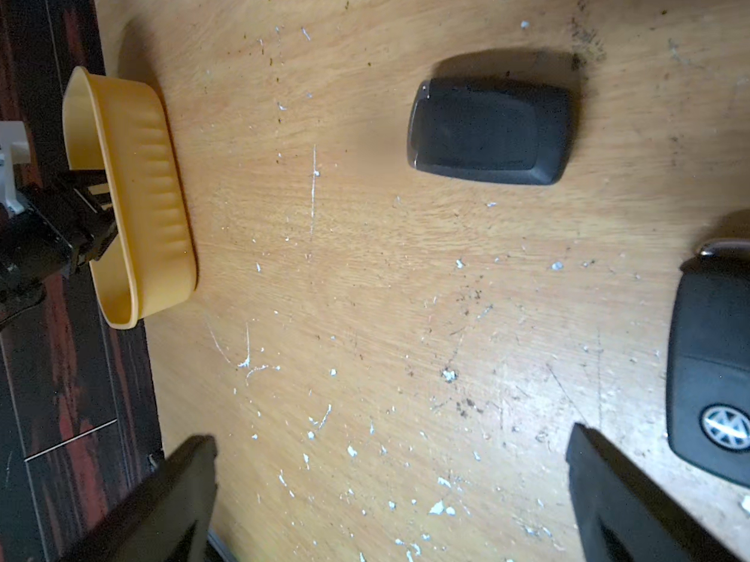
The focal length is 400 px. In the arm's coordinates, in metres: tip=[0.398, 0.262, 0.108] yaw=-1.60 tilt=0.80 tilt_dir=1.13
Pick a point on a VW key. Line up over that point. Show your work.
VW key: pixel (743, 378)
Going straight down, the gripper lands at: (551, 324)
Error right in the picture ≈ 0.060 m
Error up in the picture ≈ 0.008 m (measured in the arm's xy plane; from this camera angle, the point appears below the landing spot)
Picture right, in the arm's axes = (cos(yaw), sin(yaw)) = (cos(-1.60), sin(-1.60)) = (-0.029, -1.000)
Picture up, in the arm's axes = (-sin(yaw), cos(yaw)) = (1.000, -0.029)
Move = error right × picture right + error up × picture up = 0.060 × (-0.029, -1.000) + 0.008 × (1.000, -0.029) = (0.006, -0.060) m
New position = tip + move = (0.398, 0.262) + (0.006, -0.060) = (0.404, 0.202) m
Distance to move = √(0.006² + (-0.060)²) = 0.060 m
Lined up already (within 0.02 m)? 0.060 ≥ 0.02, so no
